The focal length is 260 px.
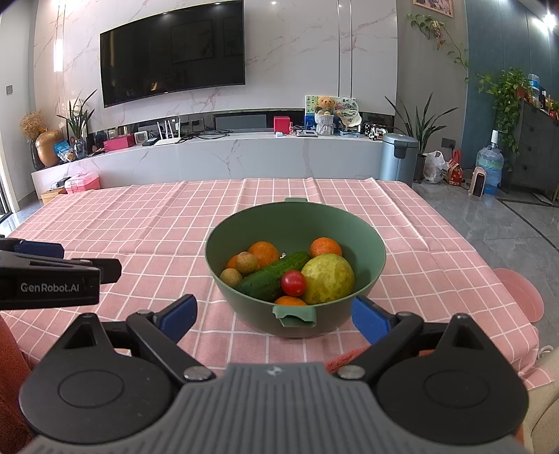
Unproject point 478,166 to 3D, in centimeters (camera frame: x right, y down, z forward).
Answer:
(174.4, -59.9, 170.4)

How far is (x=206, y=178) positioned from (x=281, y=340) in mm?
1745

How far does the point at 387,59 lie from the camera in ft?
5.113

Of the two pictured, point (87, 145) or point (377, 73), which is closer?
point (377, 73)

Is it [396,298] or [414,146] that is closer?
[396,298]

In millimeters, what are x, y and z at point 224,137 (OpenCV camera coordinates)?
(-371, -706, 1767)

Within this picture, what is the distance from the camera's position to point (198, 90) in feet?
5.633

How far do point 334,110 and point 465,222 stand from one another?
3.938 ft

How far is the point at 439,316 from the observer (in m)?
0.270

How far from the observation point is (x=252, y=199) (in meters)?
0.567

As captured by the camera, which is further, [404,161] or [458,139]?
[458,139]

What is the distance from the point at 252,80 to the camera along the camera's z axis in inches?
66.45

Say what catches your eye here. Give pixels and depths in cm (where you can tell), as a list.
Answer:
- large yellow-green guava [327, 278]: 26.1 cm
- cucumber [270, 278]: 26.7 cm
- green bowl [370, 276]
- cherry tomato [293, 283]: 25.7 cm

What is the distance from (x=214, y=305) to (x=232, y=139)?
161.2 centimetres

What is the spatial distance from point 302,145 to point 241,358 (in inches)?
65.54

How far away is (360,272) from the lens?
0.306m

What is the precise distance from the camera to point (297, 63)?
1.620 meters

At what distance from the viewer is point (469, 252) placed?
378mm
